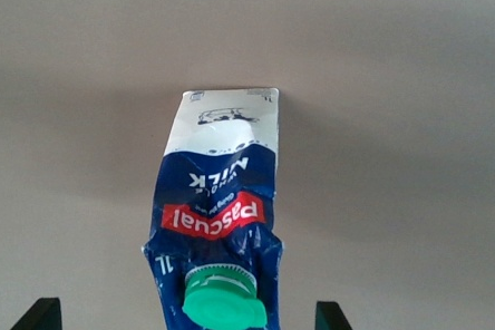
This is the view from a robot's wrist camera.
end effector tip to the green cap seen at [224, 299] distance (mm)	14
